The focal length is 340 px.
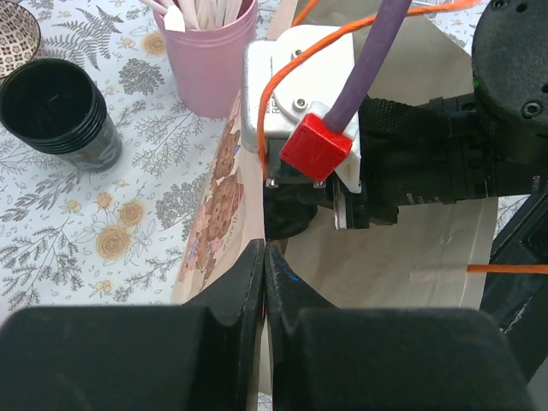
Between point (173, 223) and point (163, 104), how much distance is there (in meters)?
0.17

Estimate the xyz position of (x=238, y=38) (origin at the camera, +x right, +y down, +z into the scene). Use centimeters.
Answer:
(-2.9, -17.0, 33.5)

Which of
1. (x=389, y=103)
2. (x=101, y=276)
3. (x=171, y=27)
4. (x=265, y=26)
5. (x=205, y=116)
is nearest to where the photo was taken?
(x=389, y=103)

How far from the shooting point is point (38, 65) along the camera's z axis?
0.33 metres

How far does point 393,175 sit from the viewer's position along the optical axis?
0.18m

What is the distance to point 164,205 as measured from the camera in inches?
16.54

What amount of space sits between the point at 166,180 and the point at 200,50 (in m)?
0.17

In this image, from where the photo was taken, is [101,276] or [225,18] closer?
[225,18]

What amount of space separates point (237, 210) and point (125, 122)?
34.7 centimetres

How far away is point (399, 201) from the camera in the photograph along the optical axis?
19.3 cm

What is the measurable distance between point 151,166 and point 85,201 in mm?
92

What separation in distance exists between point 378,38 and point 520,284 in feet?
1.55

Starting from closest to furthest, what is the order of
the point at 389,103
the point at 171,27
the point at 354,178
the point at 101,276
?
the point at 354,178 → the point at 389,103 → the point at 171,27 → the point at 101,276

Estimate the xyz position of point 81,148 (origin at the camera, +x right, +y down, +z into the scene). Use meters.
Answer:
(-0.186, -0.060, 0.334)

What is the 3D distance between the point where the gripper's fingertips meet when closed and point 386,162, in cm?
8.6

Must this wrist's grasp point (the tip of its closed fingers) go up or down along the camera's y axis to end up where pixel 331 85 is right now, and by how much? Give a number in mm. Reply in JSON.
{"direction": "up", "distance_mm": 65}

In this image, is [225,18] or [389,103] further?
[225,18]

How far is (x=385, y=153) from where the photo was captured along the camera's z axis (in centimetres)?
18.2

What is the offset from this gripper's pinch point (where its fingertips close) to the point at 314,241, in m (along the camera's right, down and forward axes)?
(0.048, 0.015, 0.184)

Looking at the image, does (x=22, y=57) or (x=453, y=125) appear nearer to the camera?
(x=453, y=125)

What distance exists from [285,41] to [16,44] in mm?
441

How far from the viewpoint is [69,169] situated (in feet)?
1.39

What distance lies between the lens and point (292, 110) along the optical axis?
124 millimetres

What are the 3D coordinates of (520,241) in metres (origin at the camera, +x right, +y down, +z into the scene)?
(0.339, 0.043, 0.445)

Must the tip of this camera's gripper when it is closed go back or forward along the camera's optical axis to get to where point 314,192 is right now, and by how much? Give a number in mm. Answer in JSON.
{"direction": "forward", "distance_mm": 34}

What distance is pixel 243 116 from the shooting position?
0.426 feet

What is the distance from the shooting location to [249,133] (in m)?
0.13
